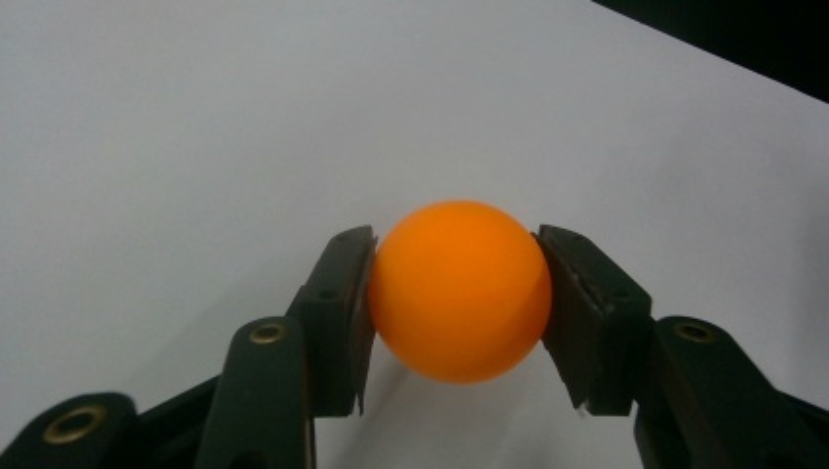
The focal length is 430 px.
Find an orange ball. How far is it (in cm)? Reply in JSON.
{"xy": [458, 280], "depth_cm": 6.8}
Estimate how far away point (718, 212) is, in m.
0.195
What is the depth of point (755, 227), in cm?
19.2
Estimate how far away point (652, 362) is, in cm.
6.6
